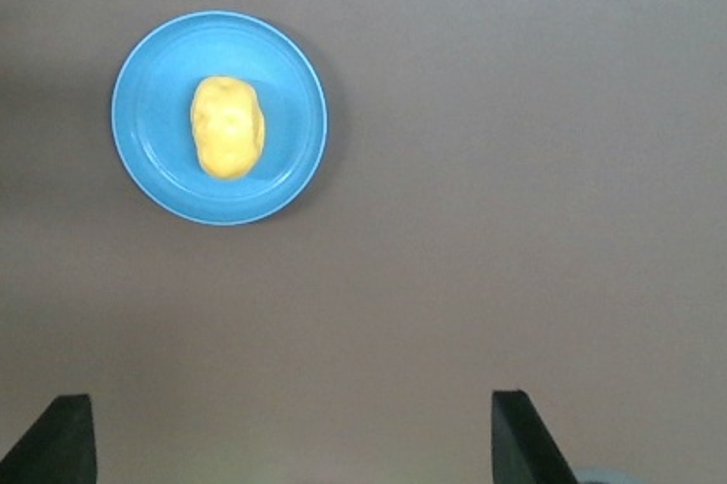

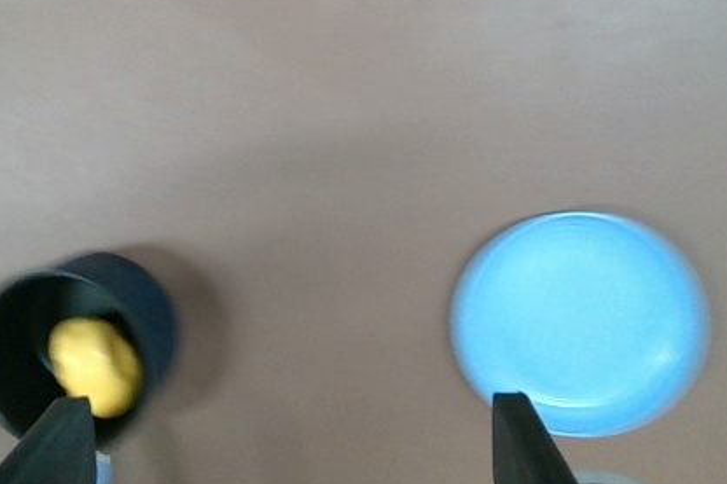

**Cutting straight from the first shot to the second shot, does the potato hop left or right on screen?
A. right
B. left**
B.

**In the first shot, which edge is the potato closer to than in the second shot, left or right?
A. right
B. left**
A.

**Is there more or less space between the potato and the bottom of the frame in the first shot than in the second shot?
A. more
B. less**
A.

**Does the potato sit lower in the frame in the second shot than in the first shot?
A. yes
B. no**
A.

